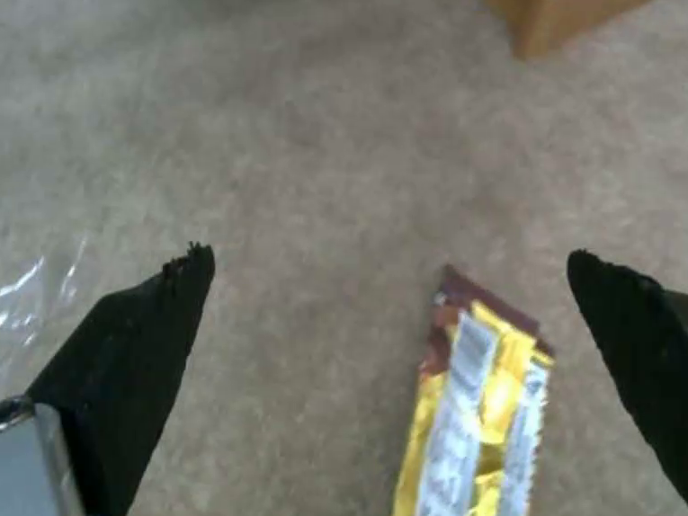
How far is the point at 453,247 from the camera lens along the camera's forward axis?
28.9 centimetres

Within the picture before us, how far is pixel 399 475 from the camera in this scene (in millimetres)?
225

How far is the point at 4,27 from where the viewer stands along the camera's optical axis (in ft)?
1.10

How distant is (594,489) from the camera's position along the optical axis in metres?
0.23

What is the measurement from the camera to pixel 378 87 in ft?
1.14

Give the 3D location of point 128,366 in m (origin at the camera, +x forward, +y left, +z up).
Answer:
(0.079, 0.039, -0.015)

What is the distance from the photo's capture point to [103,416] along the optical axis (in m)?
0.07

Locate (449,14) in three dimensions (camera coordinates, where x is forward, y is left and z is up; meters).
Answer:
(0.399, -0.097, 0.168)

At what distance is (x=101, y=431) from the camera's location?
0.07m

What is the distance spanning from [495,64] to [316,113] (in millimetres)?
165

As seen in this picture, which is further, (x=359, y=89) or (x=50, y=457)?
(x=359, y=89)

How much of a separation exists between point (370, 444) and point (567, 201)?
203mm

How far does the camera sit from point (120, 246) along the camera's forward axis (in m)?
0.27

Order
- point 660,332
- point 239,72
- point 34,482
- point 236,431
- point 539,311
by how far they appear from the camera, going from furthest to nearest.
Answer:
1. point 239,72
2. point 539,311
3. point 236,431
4. point 660,332
5. point 34,482

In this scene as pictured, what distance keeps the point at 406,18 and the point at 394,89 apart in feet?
0.24

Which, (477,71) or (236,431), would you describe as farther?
(477,71)

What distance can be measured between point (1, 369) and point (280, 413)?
14.5 cm
